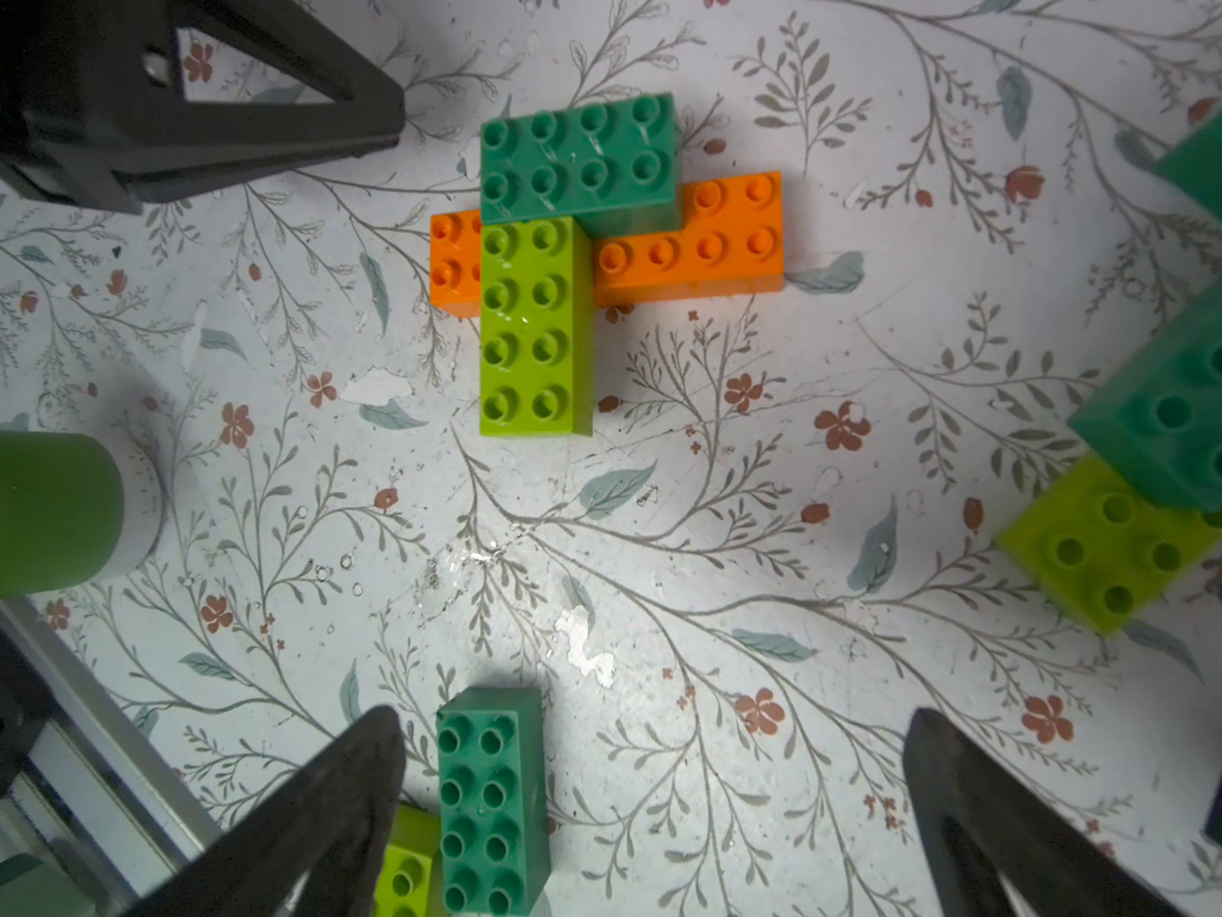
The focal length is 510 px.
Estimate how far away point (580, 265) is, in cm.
16.7
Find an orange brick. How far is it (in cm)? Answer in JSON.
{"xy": [693, 237], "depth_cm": 17.1}
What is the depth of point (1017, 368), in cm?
16.8
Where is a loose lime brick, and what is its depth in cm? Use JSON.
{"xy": [404, 865], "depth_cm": 18.2}
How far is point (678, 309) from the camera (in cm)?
19.1
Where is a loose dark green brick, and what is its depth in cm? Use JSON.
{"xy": [490, 802], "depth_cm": 17.4}
